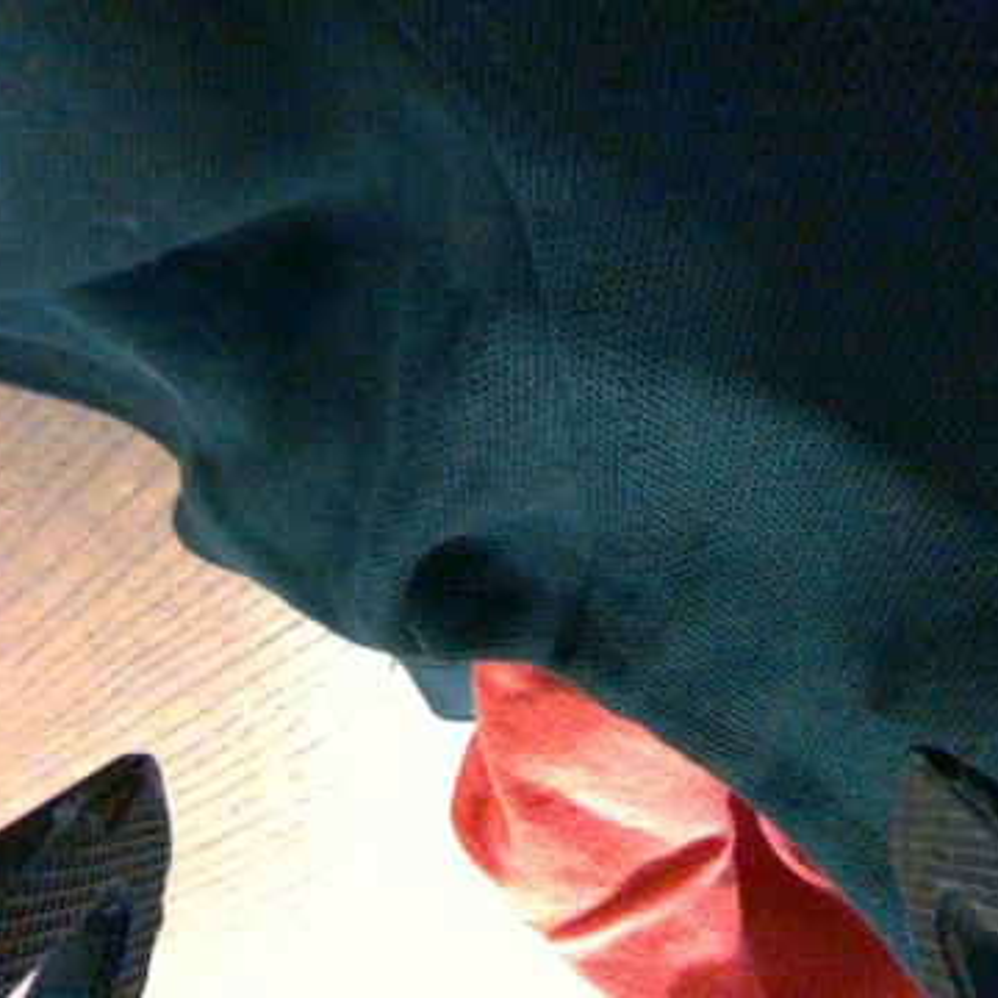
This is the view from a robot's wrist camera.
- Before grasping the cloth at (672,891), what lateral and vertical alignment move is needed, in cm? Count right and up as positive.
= (2.1, -3.4)
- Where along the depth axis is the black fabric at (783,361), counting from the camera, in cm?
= 9.2
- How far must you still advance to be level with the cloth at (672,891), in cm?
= 2.2
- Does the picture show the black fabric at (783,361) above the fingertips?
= yes
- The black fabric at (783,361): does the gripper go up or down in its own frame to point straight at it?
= up
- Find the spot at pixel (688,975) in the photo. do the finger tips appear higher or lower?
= higher
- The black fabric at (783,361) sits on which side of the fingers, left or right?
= right
